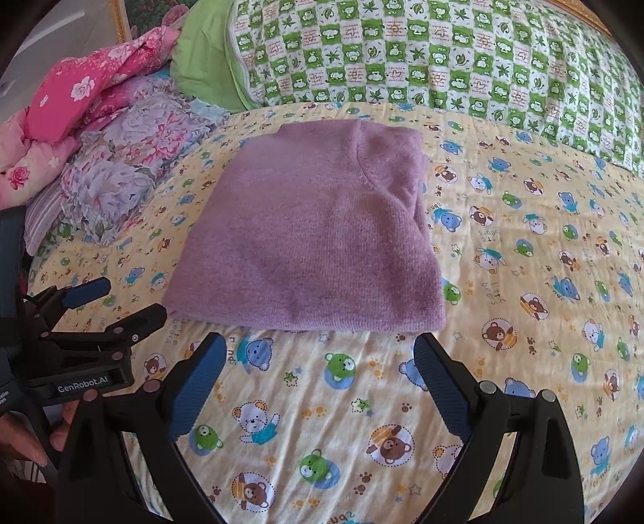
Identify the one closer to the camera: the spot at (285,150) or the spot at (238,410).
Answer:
the spot at (238,410)
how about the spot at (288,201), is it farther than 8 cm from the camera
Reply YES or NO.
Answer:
YES
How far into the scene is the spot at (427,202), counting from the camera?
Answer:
~27.0 cm
